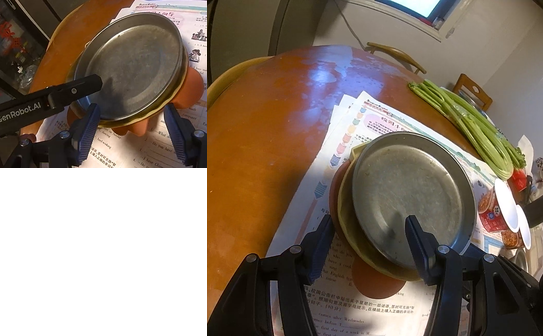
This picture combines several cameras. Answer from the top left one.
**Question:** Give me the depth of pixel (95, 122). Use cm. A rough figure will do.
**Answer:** 11 cm from the camera.

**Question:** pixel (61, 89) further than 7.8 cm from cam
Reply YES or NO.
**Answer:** YES

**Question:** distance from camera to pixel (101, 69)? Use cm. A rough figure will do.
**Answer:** It's about 19 cm away.

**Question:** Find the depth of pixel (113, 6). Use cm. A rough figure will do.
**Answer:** About 34 cm from the camera.

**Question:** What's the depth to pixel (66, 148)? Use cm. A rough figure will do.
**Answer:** It's 8 cm away.

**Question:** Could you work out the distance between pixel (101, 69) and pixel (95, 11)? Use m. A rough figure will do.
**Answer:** Straight line: 0.26 m.

